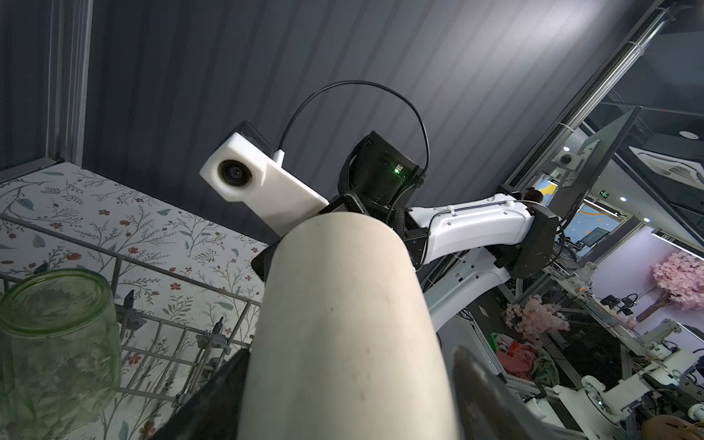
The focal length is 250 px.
Q: How far is the point at (563, 164) from where the picture was taken? Answer in cm. Roughly is fine. Digits only.
A: 66
Q: How far is the point at (520, 26) from where the picture was taken? Answer in cm. Roughly is fine. Digits only.
A: 53
Q: How far is the point at (268, 310) from where the picture was taken? Answer in cm. Roughly is fine. Digits only.
A: 9
Q: How far is the point at (561, 398) from where the picture was taken? Answer in cm. Roughly is fine. Digits only.
A: 79
Q: How far is the point at (506, 392) from where the picture was taken? Answer in cm. Roughly is fine. Digits only.
A: 7
